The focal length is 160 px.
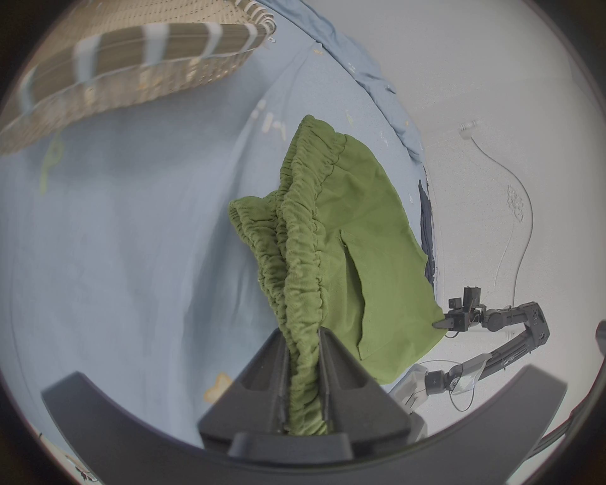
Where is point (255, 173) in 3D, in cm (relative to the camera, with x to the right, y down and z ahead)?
(-3.9, -5.8, 12.8)

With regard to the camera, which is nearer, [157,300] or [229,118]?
[157,300]

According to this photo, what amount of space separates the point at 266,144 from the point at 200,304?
0.144 meters

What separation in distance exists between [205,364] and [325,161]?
0.167 meters

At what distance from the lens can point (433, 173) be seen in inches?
36.40

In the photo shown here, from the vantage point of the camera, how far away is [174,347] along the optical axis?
7.4cm

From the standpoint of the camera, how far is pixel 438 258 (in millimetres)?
802

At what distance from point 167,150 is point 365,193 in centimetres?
16.5

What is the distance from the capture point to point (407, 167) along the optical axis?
1.901ft

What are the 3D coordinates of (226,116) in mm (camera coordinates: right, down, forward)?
(-66, -110, 111)

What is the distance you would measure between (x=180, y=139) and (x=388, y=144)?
1.820 feet

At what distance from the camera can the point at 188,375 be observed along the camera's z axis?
0.246ft

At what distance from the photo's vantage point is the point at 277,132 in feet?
0.487

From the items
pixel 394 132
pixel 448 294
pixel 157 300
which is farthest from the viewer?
pixel 448 294

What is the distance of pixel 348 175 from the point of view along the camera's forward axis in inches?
4.95

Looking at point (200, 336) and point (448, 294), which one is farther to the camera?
point (448, 294)

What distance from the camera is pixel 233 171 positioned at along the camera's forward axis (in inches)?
4.50

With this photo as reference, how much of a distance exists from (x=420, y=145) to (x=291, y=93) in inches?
35.87

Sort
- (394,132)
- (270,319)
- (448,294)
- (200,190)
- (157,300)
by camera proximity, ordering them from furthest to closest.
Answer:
(448,294) > (394,132) > (270,319) > (200,190) > (157,300)

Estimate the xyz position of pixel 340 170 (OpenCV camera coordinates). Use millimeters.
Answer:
(30, -58, 122)

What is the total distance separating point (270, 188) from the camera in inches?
5.39

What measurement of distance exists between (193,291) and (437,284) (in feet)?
3.627

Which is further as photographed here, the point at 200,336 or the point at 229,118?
the point at 229,118
